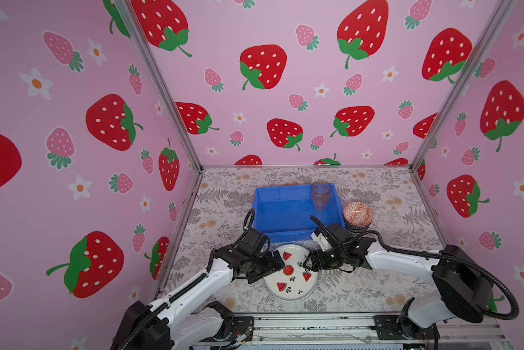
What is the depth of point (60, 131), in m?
0.538
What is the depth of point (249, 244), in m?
0.652
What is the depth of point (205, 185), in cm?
116.8
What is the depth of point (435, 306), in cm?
54.4
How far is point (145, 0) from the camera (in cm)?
72.2
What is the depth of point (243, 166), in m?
1.277
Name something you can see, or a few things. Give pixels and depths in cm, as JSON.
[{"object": "pink clear glass cup", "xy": [321, 189], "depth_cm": 102.6}, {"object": "aluminium front rail frame", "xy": [301, 336], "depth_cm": 74.3}, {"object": "orange patterned bowl", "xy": [357, 213], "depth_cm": 95.4}]
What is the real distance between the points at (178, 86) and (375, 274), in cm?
109.0
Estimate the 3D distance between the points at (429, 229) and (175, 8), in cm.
127.6
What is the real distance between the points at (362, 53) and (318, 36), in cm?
17.4
